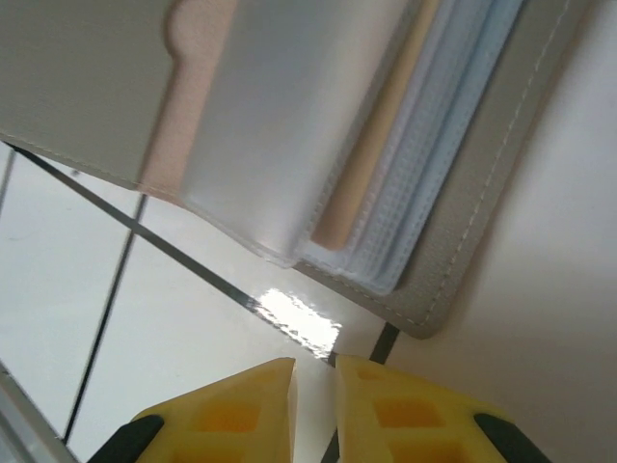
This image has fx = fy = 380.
<question>Looking at this photo, what's the depth of the spot at pixel (x=607, y=160)? No need to be exact.</question>
<answer>7 centimeters</answer>
<question>Guess how far the spot at pixel (x=257, y=367) is from the lens. No need to be exact.</question>
<answer>8 centimeters</answer>
<question>What's the distance from my viewpoint to the spot at pixel (x=413, y=321)? No need to be exact.</question>
<answer>9 centimeters</answer>
<question>Is the spot at pixel (x=192, y=422) nearer the camera than the tan credit card @ (x=354, y=183), or is it the reverse?</question>
<answer>the spot at pixel (x=192, y=422)</answer>
<question>How far is the card holder @ (x=501, y=174) to the tan credit card @ (x=354, y=183)? No need to be exact.</question>
<answer>3 centimeters</answer>
<question>The card holder @ (x=501, y=174) is less than 4 centimeters from camera, true?</question>
<answer>no</answer>
